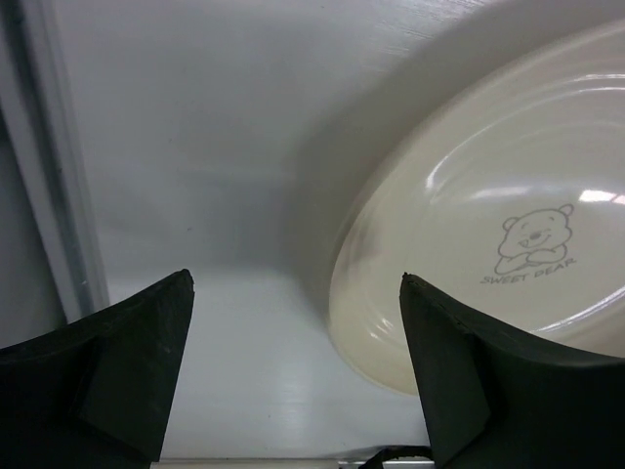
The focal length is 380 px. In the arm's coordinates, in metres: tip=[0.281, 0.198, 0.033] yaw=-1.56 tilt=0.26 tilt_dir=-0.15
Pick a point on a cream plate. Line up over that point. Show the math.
Cream plate: at (498, 204)
Spot straight below the gripper: (298, 246)
Error right in the image ≈ 0.084 m
Error up in the image ≈ 0.019 m
Image right, in the arm's axes = (cos(yaw), sin(yaw)) = (cos(-1.56), sin(-1.56)) = (0.011, -1.000)
Image up, in the arm's axes = (-sin(yaw), cos(yaw)) = (1.000, 0.011)
Move = error right × image right + error up × image up = 0.084 × (0.011, -1.000) + 0.019 × (1.000, 0.011) = (0.020, -0.084) m
New position = tip + move = (0.281, 0.198) + (0.020, -0.084) = (0.301, 0.114) m
Distance to move = √(0.020² + (-0.084)²) = 0.086 m
Lined up before moving (within 0.02 m)? 0.086 ≥ 0.02, so no
